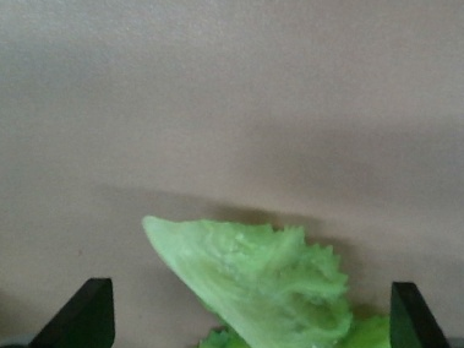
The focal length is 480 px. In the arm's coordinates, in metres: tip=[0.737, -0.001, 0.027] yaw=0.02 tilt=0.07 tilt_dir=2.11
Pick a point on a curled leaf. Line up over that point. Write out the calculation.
Curled leaf: pixel (272, 314)
Spot straight below the gripper: (255, 292)
Gap right in the picture ≈ 0.006 m
Gap up in the picture ≈ -0.006 m
Picture right, in the arm's axes = (cos(yaw), sin(yaw)) = (cos(0.02), sin(0.02)) = (1.000, 0.020)
Picture up, in the arm's axes = (-sin(yaw), cos(yaw)) = (-0.020, 1.000)
Move = gap right × picture right + gap up × picture up = 0.006 × (1.000, 0.020) + (-0.006) × (-0.020, 1.000) = (0.006, -0.006) m
Goal = tip + move = (0.737, -0.001) + (0.006, -0.006) = (0.743, -0.007) m
Length of the move = √(0.006² + (-0.006)²) = 0.008 m
Lined up before moving (within 0.02 m)? 0.008 < 0.02, so yes
